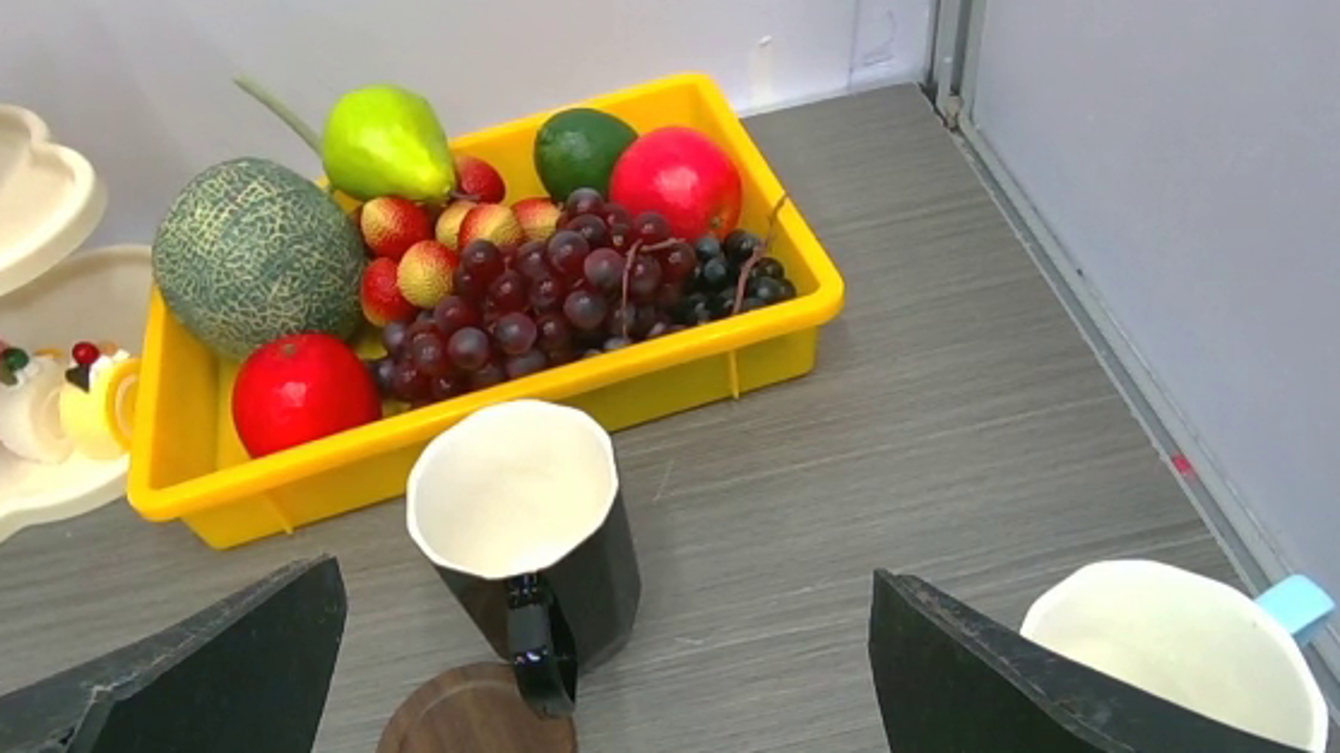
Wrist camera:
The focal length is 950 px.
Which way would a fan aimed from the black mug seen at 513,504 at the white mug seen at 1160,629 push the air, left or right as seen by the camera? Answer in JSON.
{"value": "right"}

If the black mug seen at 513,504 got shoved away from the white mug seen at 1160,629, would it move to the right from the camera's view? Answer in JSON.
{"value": "no"}

